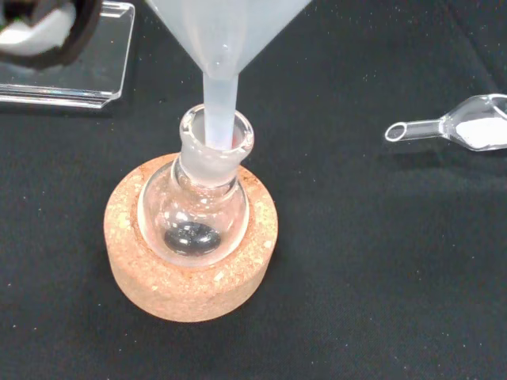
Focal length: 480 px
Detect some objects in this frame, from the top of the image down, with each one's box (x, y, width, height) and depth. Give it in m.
1. clear plastic tray: [0, 2, 135, 106]; 0.305 m
2. glass weighing funnel: [385, 94, 122, 57]; 0.315 m
3. clear glass flask: [138, 104, 116, 163]; 0.198 m

